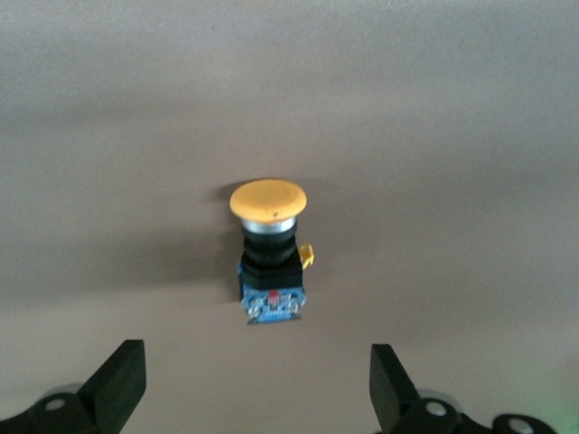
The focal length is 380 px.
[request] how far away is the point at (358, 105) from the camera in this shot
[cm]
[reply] 20.0 centimetres.
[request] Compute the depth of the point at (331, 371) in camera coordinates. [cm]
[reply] 29.0 centimetres.
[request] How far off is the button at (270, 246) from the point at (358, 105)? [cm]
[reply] 8.7 centimetres.
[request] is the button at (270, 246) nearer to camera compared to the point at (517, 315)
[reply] Yes.
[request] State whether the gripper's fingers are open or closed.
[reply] The gripper's fingers are open.
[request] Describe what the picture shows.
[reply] A push button switch with a yellow-orange cap, a black body and a blue base sits on a plain greyish surface, with two black gripper fingers at the bottom edge.
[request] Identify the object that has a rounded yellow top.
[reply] It is a mushroom-head push button switch.
